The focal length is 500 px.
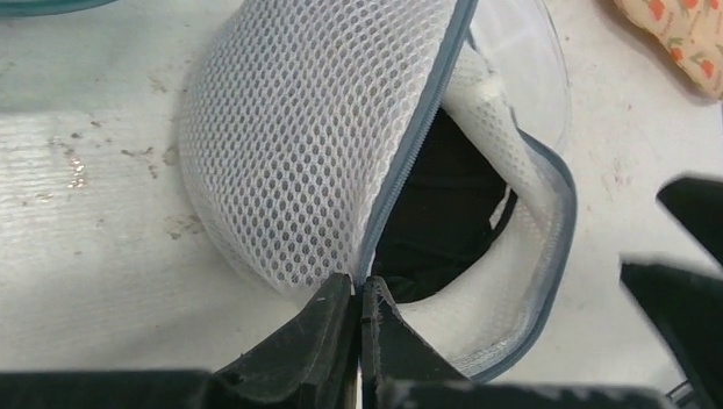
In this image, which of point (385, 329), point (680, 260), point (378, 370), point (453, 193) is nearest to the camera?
point (378, 370)

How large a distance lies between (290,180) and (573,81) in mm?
334

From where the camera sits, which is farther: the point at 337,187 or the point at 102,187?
the point at 102,187

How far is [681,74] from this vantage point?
0.531 metres

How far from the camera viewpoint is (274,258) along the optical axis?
0.159 m

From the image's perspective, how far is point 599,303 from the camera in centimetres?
41.5

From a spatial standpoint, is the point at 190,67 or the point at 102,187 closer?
the point at 102,187

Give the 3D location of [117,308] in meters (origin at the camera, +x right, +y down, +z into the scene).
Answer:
(-0.102, 0.044, 0.211)

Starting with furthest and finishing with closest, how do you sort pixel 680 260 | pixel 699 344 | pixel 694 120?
pixel 694 120 → pixel 680 260 → pixel 699 344

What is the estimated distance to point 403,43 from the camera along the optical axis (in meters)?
0.155

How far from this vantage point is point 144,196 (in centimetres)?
22.1

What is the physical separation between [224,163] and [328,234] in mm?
48

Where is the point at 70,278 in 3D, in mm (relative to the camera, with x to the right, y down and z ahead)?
(-117, 30, 202)

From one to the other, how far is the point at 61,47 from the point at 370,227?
0.157 metres

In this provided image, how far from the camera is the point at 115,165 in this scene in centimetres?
21.6

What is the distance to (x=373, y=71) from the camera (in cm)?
15.6

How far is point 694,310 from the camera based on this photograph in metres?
0.137

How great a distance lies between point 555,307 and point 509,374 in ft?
0.225

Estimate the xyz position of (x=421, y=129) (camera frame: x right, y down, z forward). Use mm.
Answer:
(17, -22, 146)

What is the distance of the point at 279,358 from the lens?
83mm

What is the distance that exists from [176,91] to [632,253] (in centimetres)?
41.0

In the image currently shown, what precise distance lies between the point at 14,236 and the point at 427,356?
7.11 inches

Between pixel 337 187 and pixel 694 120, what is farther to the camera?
pixel 694 120
